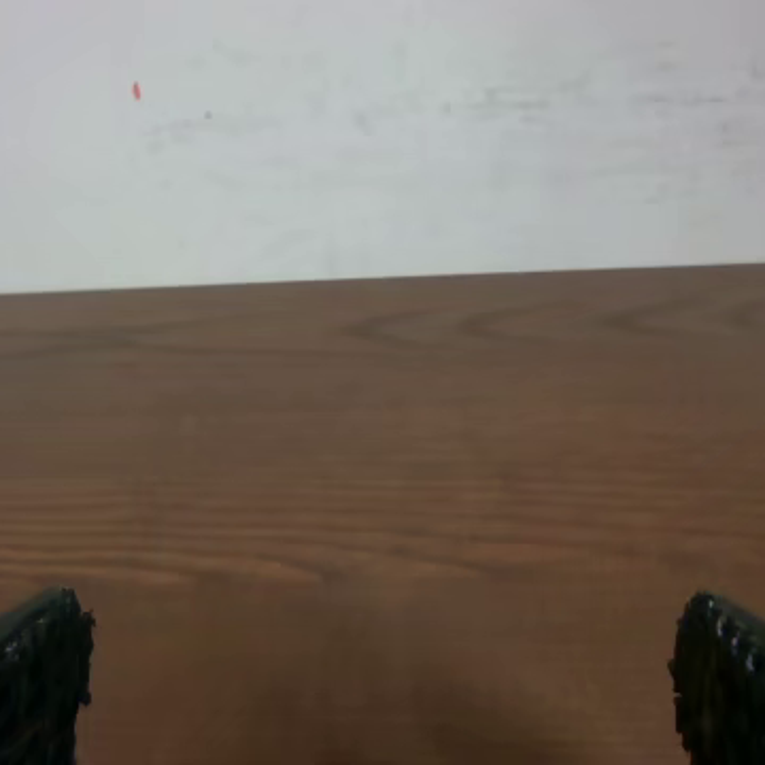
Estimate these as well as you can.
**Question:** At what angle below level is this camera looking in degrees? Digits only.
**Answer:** 31

